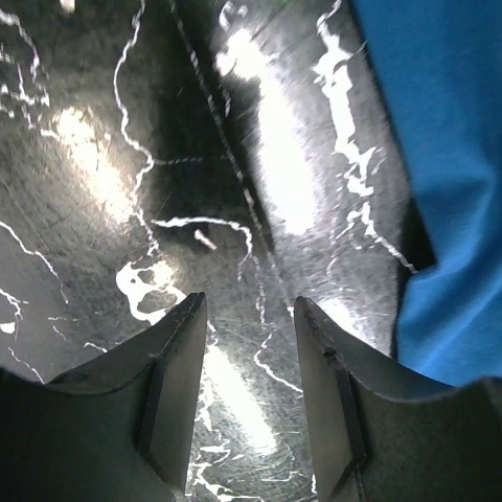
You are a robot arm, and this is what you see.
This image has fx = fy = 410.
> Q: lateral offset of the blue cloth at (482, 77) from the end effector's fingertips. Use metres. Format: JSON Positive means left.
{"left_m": -0.074}
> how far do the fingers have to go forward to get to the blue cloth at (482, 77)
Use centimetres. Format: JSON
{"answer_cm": 4.5}
